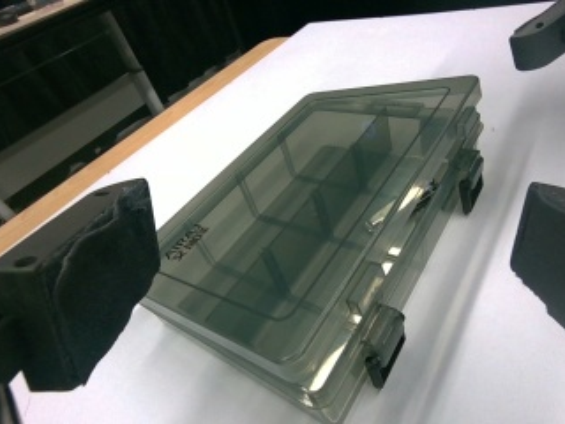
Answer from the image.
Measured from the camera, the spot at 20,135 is 1628 mm away.
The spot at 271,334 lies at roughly 134 mm from the camera.
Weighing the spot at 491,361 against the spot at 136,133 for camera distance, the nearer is the spot at 491,361.
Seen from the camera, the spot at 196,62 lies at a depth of 2218 mm.
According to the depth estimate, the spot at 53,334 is 64 mm from the camera.
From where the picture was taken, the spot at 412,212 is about 180 mm away.
